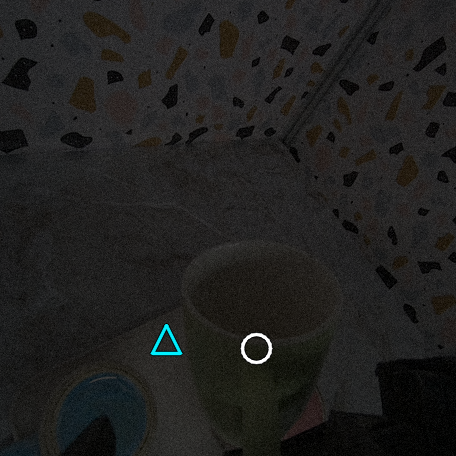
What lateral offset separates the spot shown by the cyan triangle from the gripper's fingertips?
left by 6.9 centimetres
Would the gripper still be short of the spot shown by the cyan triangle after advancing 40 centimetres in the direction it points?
no
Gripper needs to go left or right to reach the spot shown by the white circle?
right
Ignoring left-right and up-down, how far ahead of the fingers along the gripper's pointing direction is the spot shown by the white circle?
roughly 3.4 centimetres
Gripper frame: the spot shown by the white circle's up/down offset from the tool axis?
up by 0.4 centimetres
